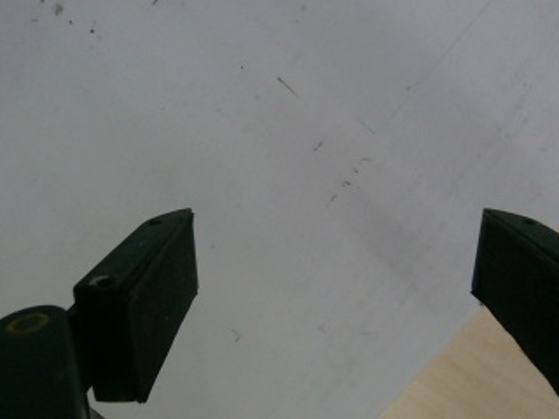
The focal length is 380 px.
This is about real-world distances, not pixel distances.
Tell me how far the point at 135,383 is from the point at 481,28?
245 millimetres

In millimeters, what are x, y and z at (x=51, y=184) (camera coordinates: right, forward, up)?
(-139, 238, 16)

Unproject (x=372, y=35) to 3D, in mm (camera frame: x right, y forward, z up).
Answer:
(55, 218, 101)

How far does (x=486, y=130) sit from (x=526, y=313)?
17.4 centimetres

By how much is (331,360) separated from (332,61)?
18.4 cm

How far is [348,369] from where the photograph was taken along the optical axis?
240 millimetres

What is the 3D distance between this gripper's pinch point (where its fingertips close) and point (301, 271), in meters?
0.13

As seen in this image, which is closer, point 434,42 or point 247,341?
point 434,42

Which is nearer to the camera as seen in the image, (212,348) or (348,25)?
(348,25)

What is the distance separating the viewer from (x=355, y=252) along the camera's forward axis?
0.23 metres

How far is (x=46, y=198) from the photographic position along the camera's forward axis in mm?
239

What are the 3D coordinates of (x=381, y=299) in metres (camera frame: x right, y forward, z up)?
(0.064, 0.234, -0.056)

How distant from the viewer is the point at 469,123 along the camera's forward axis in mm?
220

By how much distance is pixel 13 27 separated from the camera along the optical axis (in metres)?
0.23

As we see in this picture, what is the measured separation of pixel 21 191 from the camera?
24.0 centimetres

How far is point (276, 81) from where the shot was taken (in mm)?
224

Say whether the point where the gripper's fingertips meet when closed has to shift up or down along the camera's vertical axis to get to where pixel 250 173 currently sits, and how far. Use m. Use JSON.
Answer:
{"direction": "up", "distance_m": 0.028}

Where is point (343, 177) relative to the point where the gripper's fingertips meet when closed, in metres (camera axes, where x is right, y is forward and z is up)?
(0.024, 0.116, 0.026)

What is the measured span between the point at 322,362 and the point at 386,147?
14.0 cm

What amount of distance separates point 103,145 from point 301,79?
0.12 metres

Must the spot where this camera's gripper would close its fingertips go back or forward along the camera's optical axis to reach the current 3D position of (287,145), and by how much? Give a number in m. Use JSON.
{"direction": "forward", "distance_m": 0.116}

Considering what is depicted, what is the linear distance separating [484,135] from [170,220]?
200 millimetres

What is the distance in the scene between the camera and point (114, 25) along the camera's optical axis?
8.91 inches

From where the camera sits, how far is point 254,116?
0.23m
